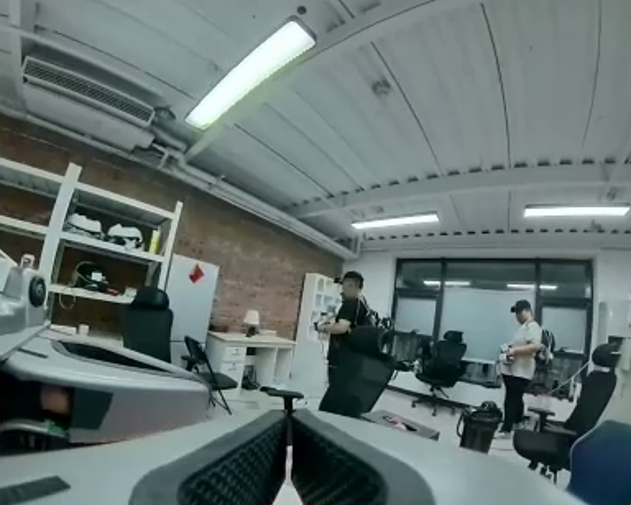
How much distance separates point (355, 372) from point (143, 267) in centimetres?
253.0

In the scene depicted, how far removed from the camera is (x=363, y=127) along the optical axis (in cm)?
232.9

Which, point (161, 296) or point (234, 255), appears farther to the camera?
point (234, 255)

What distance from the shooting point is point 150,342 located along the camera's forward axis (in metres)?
1.697

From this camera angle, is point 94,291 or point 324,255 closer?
point 94,291

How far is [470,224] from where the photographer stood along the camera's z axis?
385.7 cm

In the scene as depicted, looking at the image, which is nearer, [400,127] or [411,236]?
[400,127]

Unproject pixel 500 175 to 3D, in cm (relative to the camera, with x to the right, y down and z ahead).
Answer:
(198.2, -87.8, 237.6)

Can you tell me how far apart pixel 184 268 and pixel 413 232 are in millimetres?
4011

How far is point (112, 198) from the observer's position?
1.789m

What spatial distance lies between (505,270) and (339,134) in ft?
12.388

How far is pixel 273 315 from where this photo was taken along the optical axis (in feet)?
13.205

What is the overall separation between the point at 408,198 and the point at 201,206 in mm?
2653

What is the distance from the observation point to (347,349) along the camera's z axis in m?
1.526

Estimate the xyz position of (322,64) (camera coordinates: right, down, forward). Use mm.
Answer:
(76, -1433, 1720)

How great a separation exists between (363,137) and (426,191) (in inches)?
40.07

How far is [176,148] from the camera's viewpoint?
8.250 feet

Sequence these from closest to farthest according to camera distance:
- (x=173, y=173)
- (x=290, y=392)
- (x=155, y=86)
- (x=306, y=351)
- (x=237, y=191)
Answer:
(x=290, y=392), (x=155, y=86), (x=173, y=173), (x=237, y=191), (x=306, y=351)

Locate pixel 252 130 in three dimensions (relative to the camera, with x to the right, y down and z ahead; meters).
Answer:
(-0.657, -1.325, 2.553)

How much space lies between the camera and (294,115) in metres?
2.301

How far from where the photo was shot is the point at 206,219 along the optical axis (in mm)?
3184

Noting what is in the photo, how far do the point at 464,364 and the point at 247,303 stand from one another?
390.7 centimetres

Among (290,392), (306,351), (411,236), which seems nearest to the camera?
(290,392)
